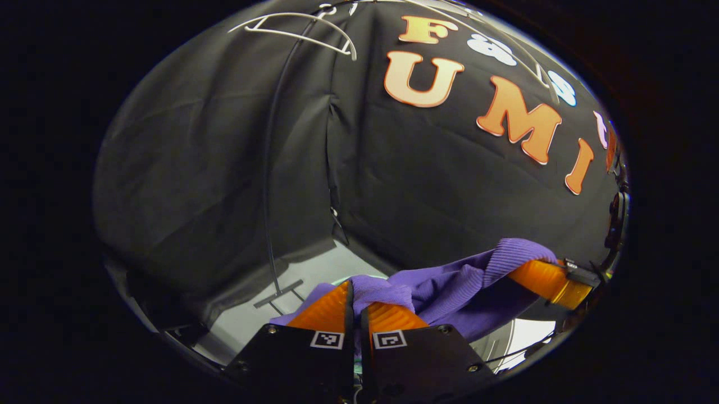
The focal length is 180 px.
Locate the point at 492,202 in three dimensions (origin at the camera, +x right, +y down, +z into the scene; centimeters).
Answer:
(54.5, -0.8, 58.5)

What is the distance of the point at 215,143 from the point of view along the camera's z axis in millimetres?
382

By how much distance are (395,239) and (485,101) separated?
2.822ft

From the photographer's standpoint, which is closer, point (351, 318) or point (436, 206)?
point (351, 318)

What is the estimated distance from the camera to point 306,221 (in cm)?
92.9

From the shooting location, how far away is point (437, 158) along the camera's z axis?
0.65 meters

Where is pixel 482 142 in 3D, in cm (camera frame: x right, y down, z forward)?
(45.8, -26.1, 51.5)

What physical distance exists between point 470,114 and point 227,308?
4.803 ft

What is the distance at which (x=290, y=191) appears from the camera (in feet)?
2.55

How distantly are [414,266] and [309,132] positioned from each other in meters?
0.96

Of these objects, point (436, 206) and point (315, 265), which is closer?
point (436, 206)

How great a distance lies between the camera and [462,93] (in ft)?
1.50

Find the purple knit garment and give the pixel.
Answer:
(444, 287)

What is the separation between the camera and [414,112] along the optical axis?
604mm

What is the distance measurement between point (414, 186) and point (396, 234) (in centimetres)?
31.2

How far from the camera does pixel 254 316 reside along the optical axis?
604mm

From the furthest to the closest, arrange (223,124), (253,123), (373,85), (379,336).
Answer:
(373,85) → (253,123) → (223,124) → (379,336)

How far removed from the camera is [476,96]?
43.4 cm
